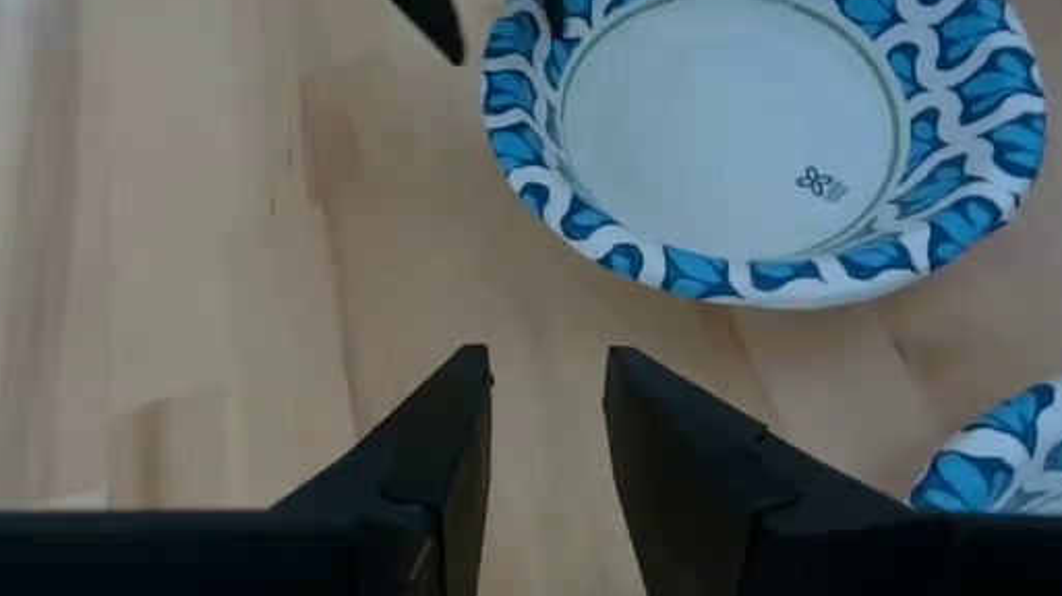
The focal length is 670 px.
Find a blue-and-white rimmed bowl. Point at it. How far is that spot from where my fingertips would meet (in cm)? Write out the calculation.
Where the fingertips would meet: at (564, 380), depth ≈ 11.0 cm
Blue-and-white rimmed bowl: at (767, 135), depth ≈ 26.3 cm
Ahead = object depth − fingertip depth = 26.3 − 11.0 = 15.3 cm
Right of the fingertips ≈ 9.4 cm
Down from the fingertips ≈ -6.9 cm
Distance = √(ahead² + right² + down²) = √(15.3² + 9.4² + (-6.9)²) = 19.2 cm
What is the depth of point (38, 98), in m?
0.336
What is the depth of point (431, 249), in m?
0.265
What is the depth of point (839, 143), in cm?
25.5
